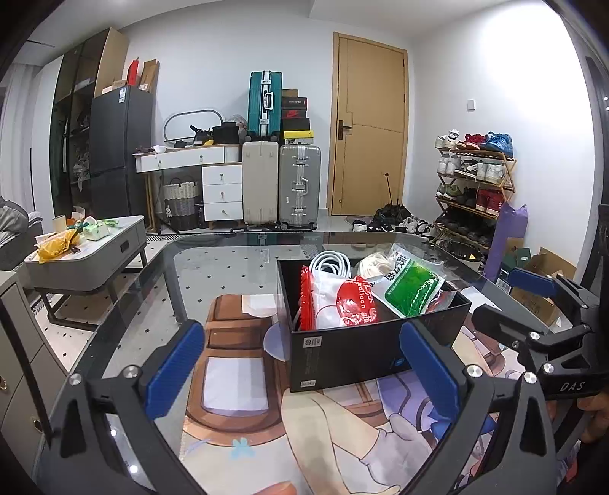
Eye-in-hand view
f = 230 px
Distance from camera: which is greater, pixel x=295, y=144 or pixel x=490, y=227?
pixel x=295, y=144
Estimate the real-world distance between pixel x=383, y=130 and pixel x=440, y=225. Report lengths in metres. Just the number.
1.29
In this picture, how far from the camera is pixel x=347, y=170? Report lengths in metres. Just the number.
2.39
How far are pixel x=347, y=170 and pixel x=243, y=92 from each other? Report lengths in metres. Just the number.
1.39
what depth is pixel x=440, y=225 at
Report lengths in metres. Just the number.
1.70
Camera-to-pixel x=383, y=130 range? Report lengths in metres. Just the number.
2.26
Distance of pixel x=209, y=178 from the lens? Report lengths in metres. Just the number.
1.78
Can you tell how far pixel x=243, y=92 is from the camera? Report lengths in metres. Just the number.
1.88
